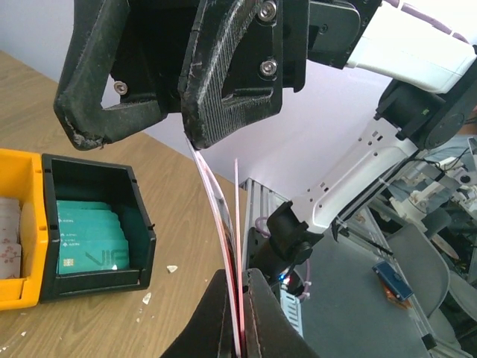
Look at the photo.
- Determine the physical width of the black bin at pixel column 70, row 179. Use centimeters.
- Just about 12.0 cm.
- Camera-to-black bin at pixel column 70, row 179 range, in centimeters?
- I'd say 40.8 cm.
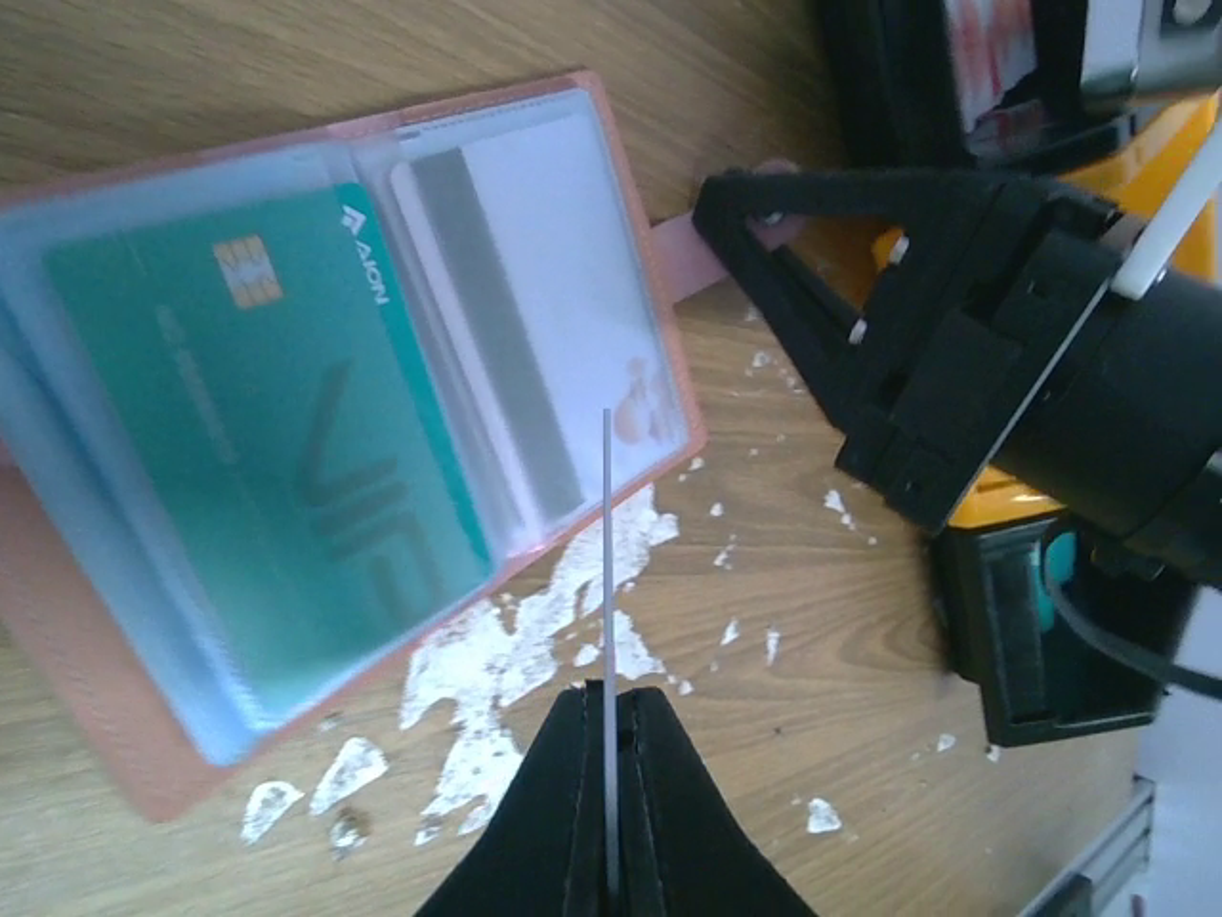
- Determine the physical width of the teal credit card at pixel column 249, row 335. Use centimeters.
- Just about 5.6 cm.
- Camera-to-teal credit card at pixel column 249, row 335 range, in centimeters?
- I'd say 13.7 cm.
